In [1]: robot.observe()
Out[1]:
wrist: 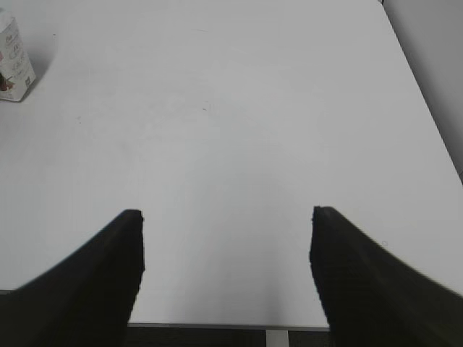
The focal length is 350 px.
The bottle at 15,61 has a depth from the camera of 0.412m.
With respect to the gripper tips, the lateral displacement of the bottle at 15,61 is 0.241m left.
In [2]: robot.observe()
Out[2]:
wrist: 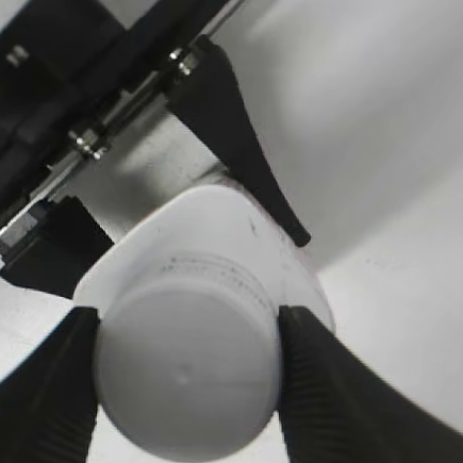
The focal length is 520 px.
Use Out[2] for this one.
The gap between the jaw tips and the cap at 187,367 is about 0.026m.
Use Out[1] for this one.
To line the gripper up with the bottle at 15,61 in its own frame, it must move 0.007m up.
